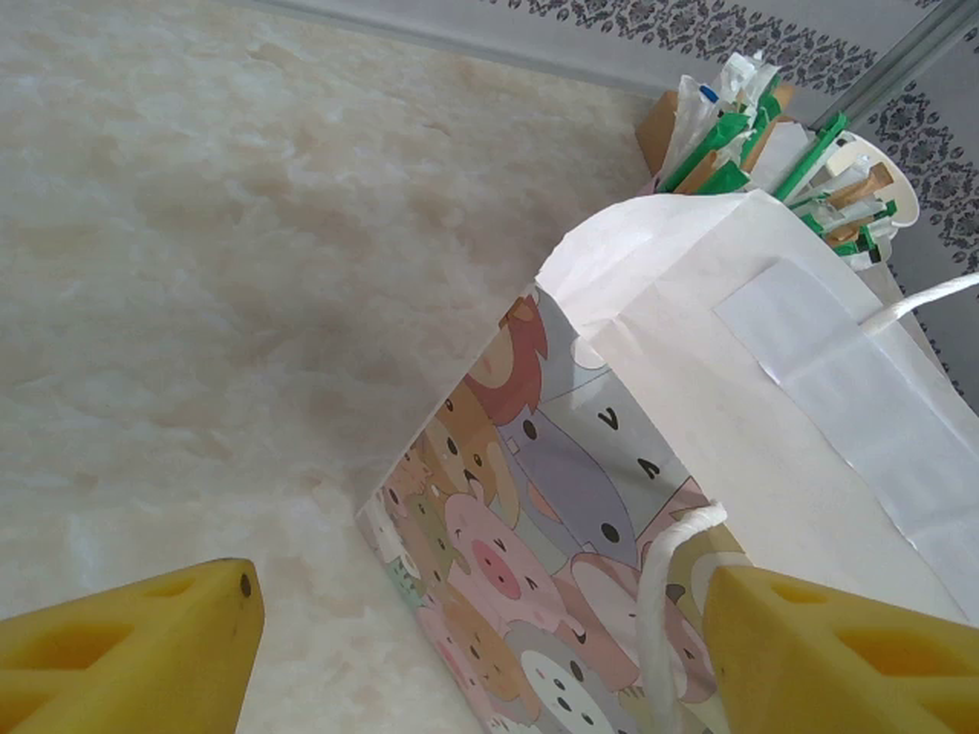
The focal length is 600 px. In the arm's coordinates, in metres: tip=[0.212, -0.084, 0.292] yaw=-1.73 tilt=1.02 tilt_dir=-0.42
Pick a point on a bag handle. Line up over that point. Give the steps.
Bag handle: at (650, 615)
Going straight down, the gripper lands at: (279, 672)
Gap right in the picture ≈ 0.030 m
Gap up in the picture ≈ -0.002 m
Picture right, in the arm's axes = (cos(yaw), sin(yaw)) = (cos(-1.73), sin(-1.73)) = (-0.159, -0.987)
Picture up, in the arm's axes = (-sin(yaw), cos(yaw)) = (0.987, -0.159)
Move = gap right × picture right + gap up × picture up = 0.030 × (-0.159, -0.987) + (-0.002) × (0.987, -0.159) = (-0.007, -0.029) m
New position = tip + move = (0.212, -0.084) + (-0.007, -0.029) = (0.205, -0.113) m
Distance to move = √((-0.007)² + (-0.029)²) = 0.030 m
Already lined up (within 0.02 m)? 0.030 ≥ 0.02, so no
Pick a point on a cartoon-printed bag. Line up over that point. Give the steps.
Cartoon-printed bag: at (514, 520)
Going straight down, the gripper lands at: (279, 672)
Gap right in the picture ≈ 0.050 m
Gap up in the picture ≈ 0.039 m
Picture right, in the arm's axes = (cos(yaw), sin(yaw)) = (cos(-1.73), sin(-1.73)) = (-0.159, -0.987)
Picture up, in the arm's axes = (-sin(yaw), cos(yaw)) = (0.987, -0.159)
Move = gap right × picture right + gap up × picture up = 0.050 × (-0.159, -0.987) + 0.039 × (0.987, -0.159) = (0.031, -0.056) m
New position = tip + move = (0.212, -0.084) + (0.031, -0.056) = (0.243, -0.140) m
Distance to move = √(0.031² + (-0.056)²) = 0.064 m
Already lined up (within 0.02 m)? 0.064 ≥ 0.02, so no
